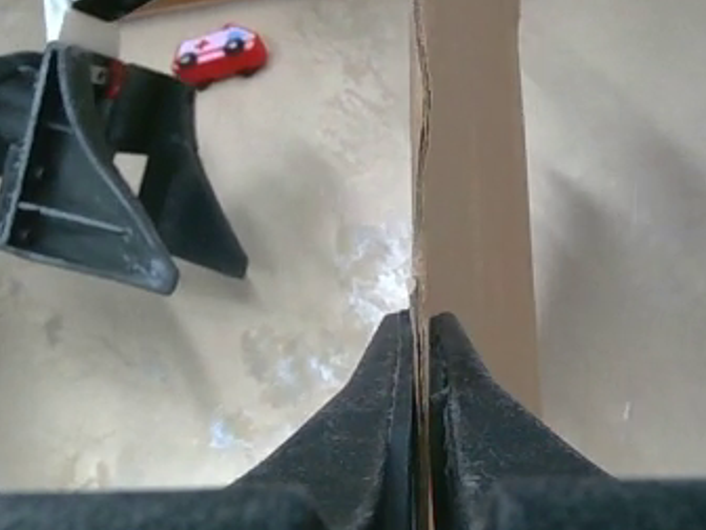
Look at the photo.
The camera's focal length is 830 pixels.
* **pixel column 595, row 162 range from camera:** 458 mm
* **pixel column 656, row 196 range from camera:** 433 mm
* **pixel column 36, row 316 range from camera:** 583 mm
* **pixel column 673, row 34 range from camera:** 474 mm
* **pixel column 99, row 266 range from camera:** 397 mm
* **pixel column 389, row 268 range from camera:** 484 mm
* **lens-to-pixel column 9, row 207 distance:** 389 mm
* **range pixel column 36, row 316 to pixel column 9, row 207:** 211 mm
